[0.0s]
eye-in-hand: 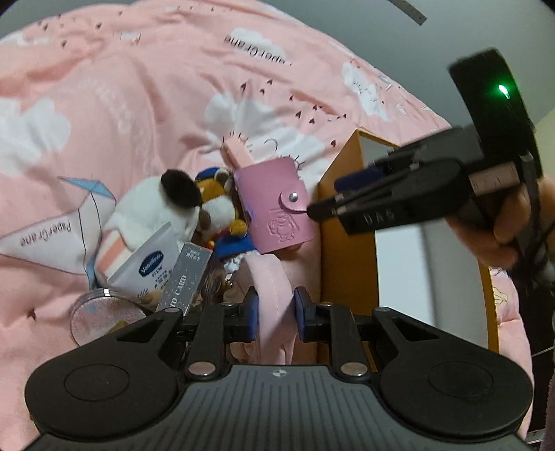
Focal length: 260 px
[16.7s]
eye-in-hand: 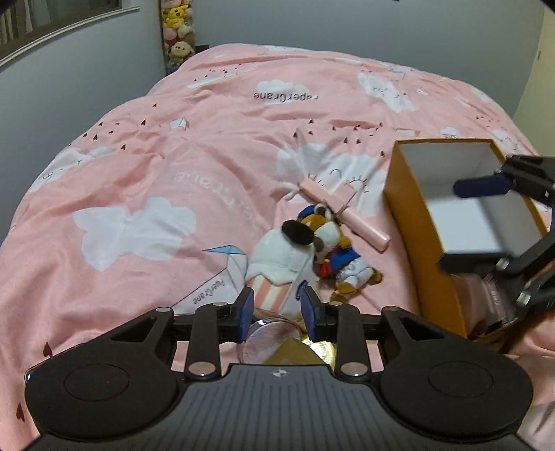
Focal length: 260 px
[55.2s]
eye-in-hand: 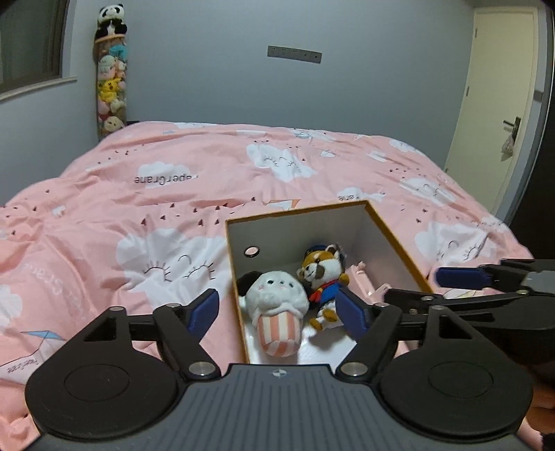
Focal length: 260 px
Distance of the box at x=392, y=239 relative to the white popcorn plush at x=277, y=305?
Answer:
17.6 cm
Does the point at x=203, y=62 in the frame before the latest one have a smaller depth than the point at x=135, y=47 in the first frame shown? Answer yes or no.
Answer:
No
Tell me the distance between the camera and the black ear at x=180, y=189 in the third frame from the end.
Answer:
19.2 cm
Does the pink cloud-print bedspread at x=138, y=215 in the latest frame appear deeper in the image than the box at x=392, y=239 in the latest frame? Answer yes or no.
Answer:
Yes
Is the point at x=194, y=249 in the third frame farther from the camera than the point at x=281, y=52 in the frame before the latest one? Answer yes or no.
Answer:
No
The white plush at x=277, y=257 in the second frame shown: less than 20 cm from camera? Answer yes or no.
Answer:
No
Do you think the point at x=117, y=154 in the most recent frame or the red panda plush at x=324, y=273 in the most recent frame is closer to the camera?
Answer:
The red panda plush at x=324, y=273 in the most recent frame
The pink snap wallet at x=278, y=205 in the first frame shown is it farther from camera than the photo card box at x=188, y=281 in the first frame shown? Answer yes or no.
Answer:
Yes
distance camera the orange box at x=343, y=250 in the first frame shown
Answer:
27.4 cm
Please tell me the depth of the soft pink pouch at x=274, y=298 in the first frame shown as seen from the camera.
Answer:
13.1 cm
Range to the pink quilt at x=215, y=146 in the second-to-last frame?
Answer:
37.2 cm
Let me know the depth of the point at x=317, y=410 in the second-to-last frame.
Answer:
4.5 cm
